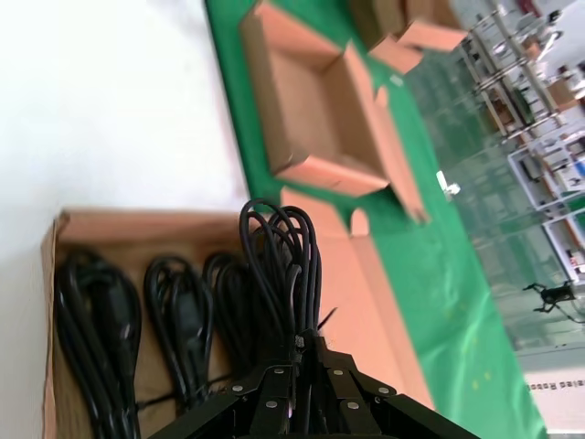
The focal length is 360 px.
(1) Can you tell how far the shallow brown holed-flap cardboard box @ (315, 120) is from the camera in cm? Roughly is fine. Don't use digits.
Solution: Fifty-three centimetres.
(2) Okay, the spot at (90, 55) versus the spot at (492, 80): which one's closer to the camera?
Solution: The spot at (90, 55).
(3) Depth check: is the spot at (73, 46) in front of the spot at (226, 80) from the camera's point of view?
Solution: Yep.
(4) Could you tell me how far apart the spot at (90, 55) and the shallow brown holed-flap cardboard box @ (315, 120) really are in cm? Roughly is fine. Don't use digits.
Solution: Thirty centimetres.
